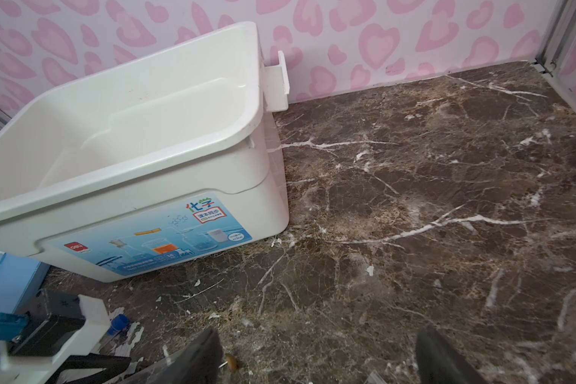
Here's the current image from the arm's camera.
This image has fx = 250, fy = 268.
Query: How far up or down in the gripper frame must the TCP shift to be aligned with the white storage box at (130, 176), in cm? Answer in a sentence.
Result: Viewed through the wrist-mounted camera, the white storage box at (130, 176) is displaced vertically from the gripper's boresight by 1.3cm up.
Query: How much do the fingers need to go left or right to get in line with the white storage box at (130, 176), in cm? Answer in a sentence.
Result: Seen from the wrist camera, the white storage box at (130, 176) is offset from the fingertips by 13.9cm to the left.
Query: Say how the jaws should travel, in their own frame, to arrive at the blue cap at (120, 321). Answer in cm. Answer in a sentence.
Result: The gripper should go 23.1cm to the left, 17.3cm down and 14.8cm forward.
